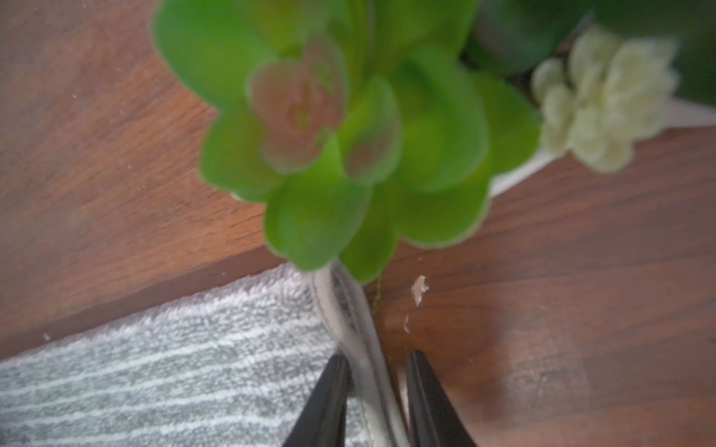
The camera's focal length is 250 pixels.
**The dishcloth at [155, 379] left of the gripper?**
yes

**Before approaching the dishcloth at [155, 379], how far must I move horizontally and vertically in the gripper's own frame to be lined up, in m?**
left: 0.105 metres, then down: 0.033 metres

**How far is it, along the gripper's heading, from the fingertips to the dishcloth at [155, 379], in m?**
around 0.016 metres

